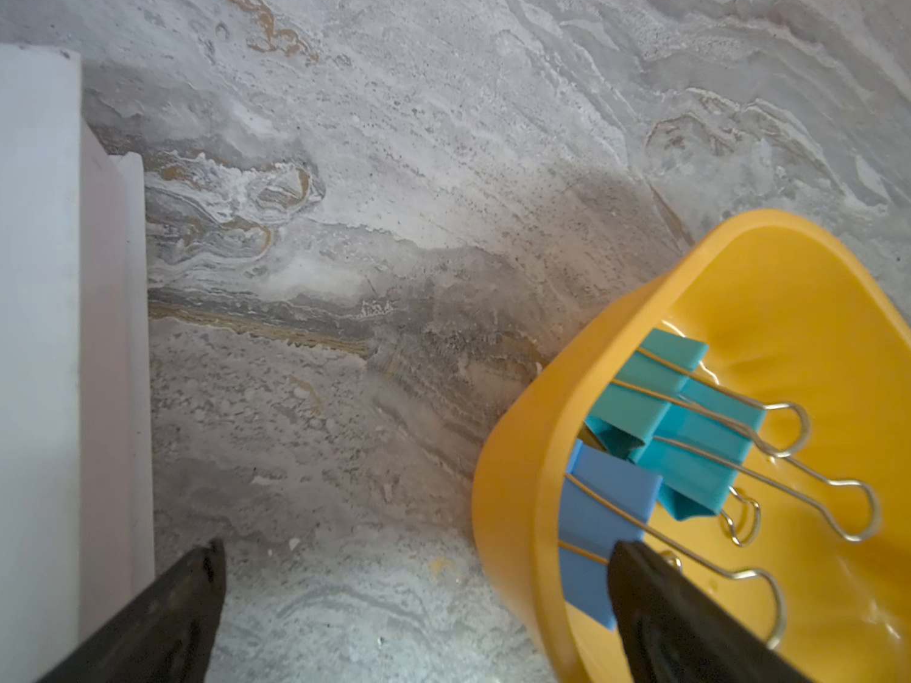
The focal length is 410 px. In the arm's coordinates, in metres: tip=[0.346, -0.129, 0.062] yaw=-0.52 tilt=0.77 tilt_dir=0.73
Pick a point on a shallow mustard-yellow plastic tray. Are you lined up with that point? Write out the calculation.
Shallow mustard-yellow plastic tray: pixel (899, 605)
Where the gripper would land if it went straight down: (379, 515)
Offset right in the image ≈ 0.226 m
Offset up in the image ≈ -0.043 m
Image right, in the arm's axes = (cos(yaw), sin(yaw)) = (cos(-0.52), sin(-0.52)) = (0.868, -0.497)
Image up, in the arm's axes = (-sin(yaw), cos(yaw)) = (0.497, 0.868)
Move = offset right * image right + offset up * image up = 0.226 * (0.868, -0.497) + (-0.043) * (0.497, 0.868) = (0.175, -0.150) m
Target = tip + move = (0.346, -0.129) + (0.175, -0.150) = (0.521, -0.279) m
Distance to move = sqrt(0.175^2 + (-0.150)^2) = 0.230 m
Lined up (within 0.02 m)? 0.230 >= 0.02, so no
